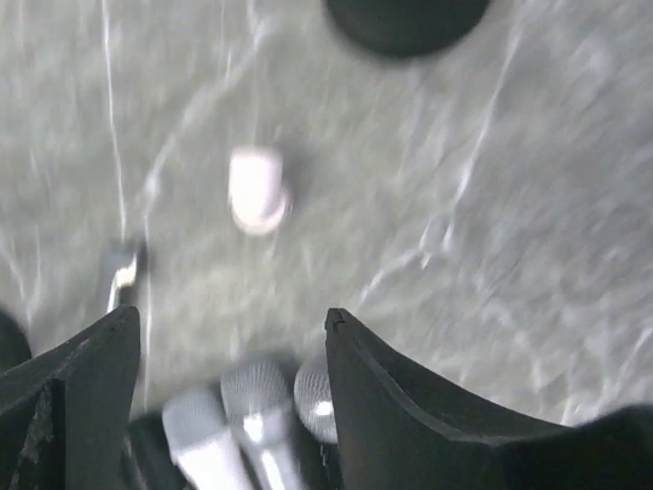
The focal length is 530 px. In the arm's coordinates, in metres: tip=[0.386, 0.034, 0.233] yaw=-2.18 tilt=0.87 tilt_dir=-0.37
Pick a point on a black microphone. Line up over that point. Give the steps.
Black microphone: pixel (156, 483)
Going straight down, the gripper lands at: (332, 268)
Offset right in the image ~ -0.118 m
Offset up in the image ~ -0.151 m
Image right, in the arm's axes = (cos(yaw), sin(yaw)) = (cos(-2.18), sin(-2.18)) = (-0.572, -0.820)
Image up, in the arm's axes = (-sin(yaw), cos(yaw)) = (0.820, -0.572)
Move = offset right * image right + offset up * image up = -0.118 * (-0.572, -0.820) + (-0.151) * (0.820, -0.572) = (-0.056, 0.183) m
Target = tip + move = (0.386, 0.034) + (-0.056, 0.183) = (0.330, 0.217) m
Distance to move = sqrt((-0.056)**2 + 0.183**2) = 0.191 m
Lined up to begin with (within 0.02 m)? 0.191 >= 0.02, so no
